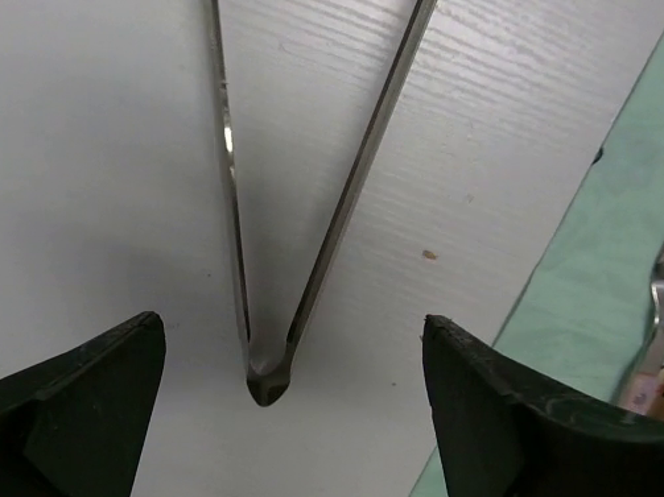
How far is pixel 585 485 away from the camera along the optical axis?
0.200 feet

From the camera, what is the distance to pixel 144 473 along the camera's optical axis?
26.1cm

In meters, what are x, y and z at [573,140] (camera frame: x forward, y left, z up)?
(0.218, -0.099, 0.044)

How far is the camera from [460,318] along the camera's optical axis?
240 millimetres

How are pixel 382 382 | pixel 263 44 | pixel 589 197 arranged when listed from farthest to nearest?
pixel 382 382, pixel 589 197, pixel 263 44

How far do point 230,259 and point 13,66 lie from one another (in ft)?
0.377

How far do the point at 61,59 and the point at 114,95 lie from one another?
2.4 cm

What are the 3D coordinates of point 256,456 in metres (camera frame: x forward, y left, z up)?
(0.260, 0.039, -0.107)

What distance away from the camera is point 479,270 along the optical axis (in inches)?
9.20

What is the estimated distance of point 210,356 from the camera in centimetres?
24.2

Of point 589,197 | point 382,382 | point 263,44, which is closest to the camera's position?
point 263,44

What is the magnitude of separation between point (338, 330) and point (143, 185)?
4.24 inches

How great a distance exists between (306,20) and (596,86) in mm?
118

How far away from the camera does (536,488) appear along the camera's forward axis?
0.074 metres

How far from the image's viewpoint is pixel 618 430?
0.069 m

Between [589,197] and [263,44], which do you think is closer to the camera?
[263,44]

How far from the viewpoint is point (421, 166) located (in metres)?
0.219

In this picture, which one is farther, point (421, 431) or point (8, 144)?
point (421, 431)

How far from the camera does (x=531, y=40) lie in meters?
0.206

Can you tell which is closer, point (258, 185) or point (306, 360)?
point (258, 185)

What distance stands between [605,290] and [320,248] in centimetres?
13.1

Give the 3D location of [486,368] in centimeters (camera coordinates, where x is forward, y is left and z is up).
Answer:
(10.1, -3.0, -2.3)

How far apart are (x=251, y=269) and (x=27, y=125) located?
0.359 ft
